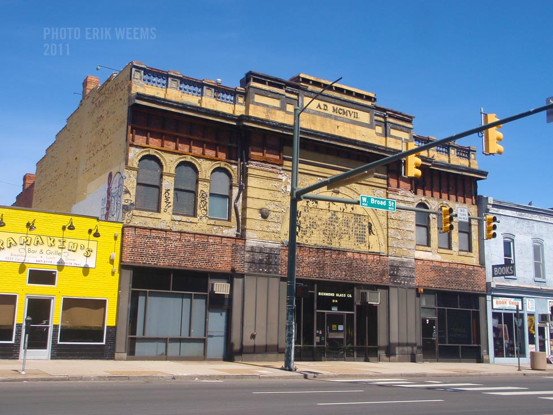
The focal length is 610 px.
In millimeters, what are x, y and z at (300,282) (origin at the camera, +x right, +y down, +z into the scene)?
(972, 3018, 24672)

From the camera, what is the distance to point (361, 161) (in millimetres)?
27156

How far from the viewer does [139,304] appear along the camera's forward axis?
70.0 ft

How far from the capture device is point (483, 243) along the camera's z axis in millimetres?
30172

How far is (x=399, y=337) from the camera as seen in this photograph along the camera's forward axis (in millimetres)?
26562

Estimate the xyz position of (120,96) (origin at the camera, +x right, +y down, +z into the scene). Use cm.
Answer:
(-597, -423, 2331)

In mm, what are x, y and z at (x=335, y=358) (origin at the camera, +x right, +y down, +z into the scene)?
(2441, 6259, 25203)

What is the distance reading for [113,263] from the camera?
21.0 metres

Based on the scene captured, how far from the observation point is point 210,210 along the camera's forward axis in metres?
23.4

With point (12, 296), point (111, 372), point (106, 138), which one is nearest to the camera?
point (111, 372)

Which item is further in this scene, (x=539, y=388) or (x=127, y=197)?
(x=127, y=197)

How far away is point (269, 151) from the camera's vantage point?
2452 cm

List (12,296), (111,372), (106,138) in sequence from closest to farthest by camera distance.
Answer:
(111,372) → (12,296) → (106,138)

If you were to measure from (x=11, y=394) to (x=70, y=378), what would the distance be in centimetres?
345

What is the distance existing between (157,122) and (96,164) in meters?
4.34

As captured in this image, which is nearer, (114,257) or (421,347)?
(114,257)

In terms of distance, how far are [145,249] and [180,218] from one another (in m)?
1.87

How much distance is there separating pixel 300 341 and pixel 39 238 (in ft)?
35.0

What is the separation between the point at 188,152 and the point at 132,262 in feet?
15.5

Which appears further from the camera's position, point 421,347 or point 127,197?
point 421,347

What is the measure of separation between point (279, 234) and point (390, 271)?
5.79 metres

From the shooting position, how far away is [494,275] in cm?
2970

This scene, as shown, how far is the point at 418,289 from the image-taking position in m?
27.4
